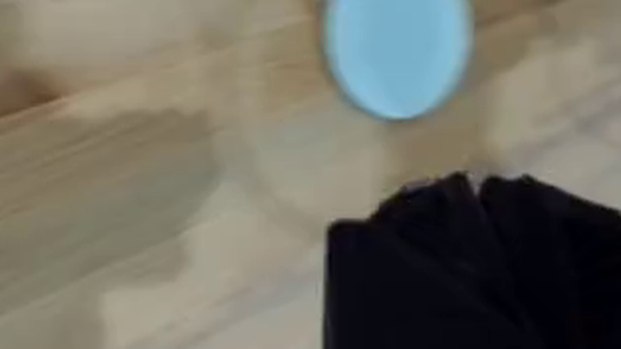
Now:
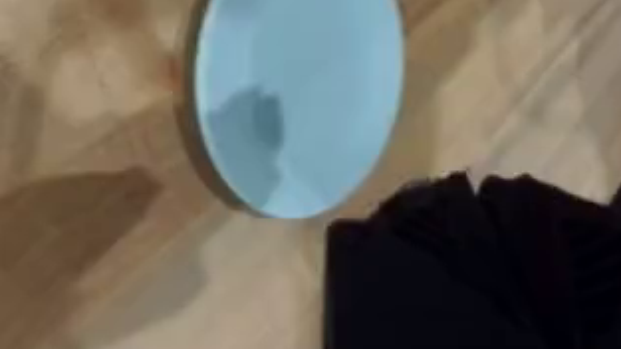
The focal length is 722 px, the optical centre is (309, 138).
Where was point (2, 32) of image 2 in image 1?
out of view
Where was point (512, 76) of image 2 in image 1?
[565, 89]
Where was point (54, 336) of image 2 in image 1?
[234, 125]
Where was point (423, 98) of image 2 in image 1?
[484, 79]
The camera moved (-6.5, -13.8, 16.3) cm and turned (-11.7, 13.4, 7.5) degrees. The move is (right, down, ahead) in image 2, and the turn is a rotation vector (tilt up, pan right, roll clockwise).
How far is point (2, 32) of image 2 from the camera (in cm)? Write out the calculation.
Same point in image 1: out of view, so can't triangulate
Depth ≈ 19.8 cm
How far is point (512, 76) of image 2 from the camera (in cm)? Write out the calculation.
Same point in image 1: (565, 89)
Lens distortion: small
Corrected for the turn = (565, 89) rotated by (11.7, -13.4, -7.5) degrees = (375, -79)
Parallax in y = -79 - 76 = -155 px
Pixels from centre = -79 - 138 = -217 px
Depth = (focal length · move down - pixels from centre · move ahead) / parallax = (722 · (-13.8) - (-217) · 16.3) / (-155) = (-9963.6 - (-3537.1)) / (-155) = -6426.5 / (-155) = 41.5 cm
